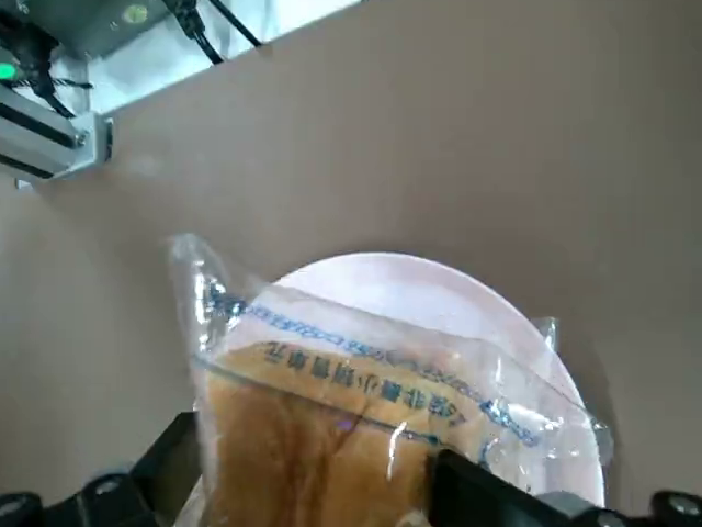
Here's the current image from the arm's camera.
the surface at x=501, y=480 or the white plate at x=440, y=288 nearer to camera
surface at x=501, y=480
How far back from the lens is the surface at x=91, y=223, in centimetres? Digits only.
28.5
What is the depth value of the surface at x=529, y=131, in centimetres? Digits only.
20.8
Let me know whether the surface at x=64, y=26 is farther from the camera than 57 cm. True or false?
False.
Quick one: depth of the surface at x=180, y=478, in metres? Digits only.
0.122
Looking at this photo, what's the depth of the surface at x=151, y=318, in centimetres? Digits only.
25.5
